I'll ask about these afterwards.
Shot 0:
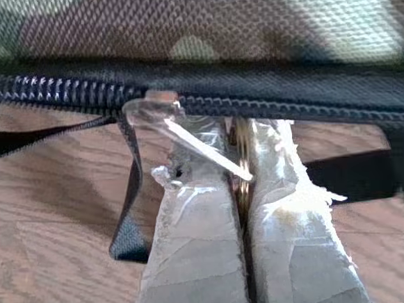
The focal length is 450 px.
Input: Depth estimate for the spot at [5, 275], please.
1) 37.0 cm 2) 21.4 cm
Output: 1
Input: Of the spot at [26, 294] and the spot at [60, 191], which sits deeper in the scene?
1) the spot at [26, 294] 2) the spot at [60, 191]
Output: 1
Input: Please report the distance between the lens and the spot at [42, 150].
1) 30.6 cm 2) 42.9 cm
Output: 1
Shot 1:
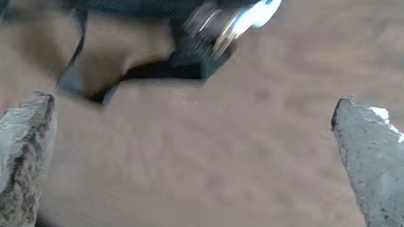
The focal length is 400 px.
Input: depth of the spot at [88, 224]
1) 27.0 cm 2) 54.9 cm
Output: 2
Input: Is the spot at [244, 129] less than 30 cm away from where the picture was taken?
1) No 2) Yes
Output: 1
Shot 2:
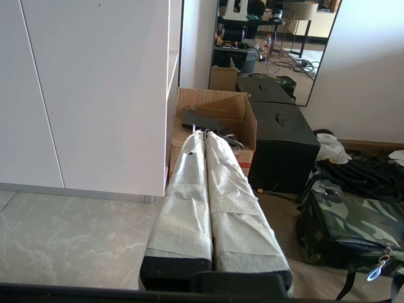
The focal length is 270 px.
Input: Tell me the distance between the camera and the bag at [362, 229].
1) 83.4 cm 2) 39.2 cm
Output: 1
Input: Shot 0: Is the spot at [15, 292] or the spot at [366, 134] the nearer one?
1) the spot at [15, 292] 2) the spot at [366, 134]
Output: 2
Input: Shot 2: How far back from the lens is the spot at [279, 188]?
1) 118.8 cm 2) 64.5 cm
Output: 1
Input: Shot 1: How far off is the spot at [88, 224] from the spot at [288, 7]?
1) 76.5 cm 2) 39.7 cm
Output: 2
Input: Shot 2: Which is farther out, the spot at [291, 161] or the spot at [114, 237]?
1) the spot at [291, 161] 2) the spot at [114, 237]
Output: 1
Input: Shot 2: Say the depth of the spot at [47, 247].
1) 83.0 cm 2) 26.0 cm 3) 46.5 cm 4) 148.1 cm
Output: 1
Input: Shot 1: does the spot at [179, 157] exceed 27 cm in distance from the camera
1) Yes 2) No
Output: 1
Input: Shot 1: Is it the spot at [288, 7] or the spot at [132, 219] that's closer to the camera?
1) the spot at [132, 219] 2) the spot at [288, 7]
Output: 2
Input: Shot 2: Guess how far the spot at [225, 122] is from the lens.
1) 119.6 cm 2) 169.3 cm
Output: 1
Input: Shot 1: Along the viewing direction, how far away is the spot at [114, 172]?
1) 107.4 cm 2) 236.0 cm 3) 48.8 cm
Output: 3
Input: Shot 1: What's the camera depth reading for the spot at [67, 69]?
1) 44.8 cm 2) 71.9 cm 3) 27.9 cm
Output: 1
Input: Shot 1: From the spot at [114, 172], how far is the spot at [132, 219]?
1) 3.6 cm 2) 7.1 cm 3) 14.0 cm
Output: 2
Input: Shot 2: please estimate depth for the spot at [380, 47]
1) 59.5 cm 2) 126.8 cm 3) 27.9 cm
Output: 2
